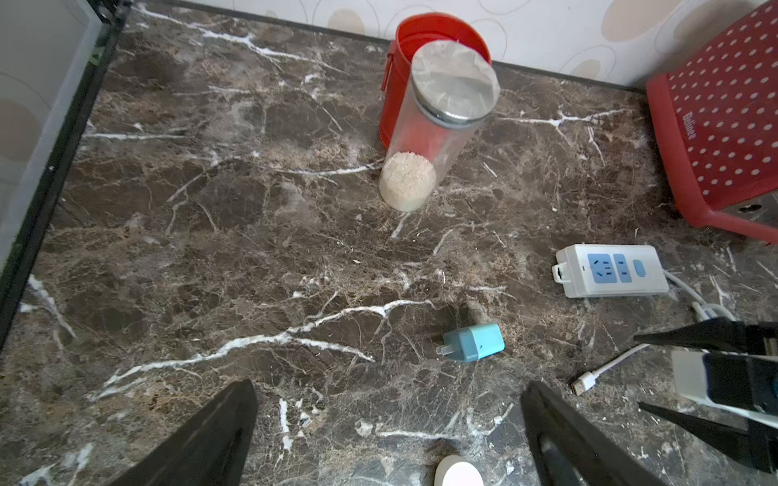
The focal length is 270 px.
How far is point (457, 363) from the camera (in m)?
0.290
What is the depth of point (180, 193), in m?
0.286
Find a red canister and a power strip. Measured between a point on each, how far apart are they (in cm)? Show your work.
Red canister: at (425, 27), depth ≈ 28.4 cm
Power strip: at (595, 270), depth ≈ 32.5 cm
Gap across the image ≈ 32.0 cm
Depth gap = 32.5 − 28.4 = 4.1 cm
Total distance = √(gap across the image² + depth gap²) = √(32.0² + 4.1²) = 32.3 cm
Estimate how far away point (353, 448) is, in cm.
24.8
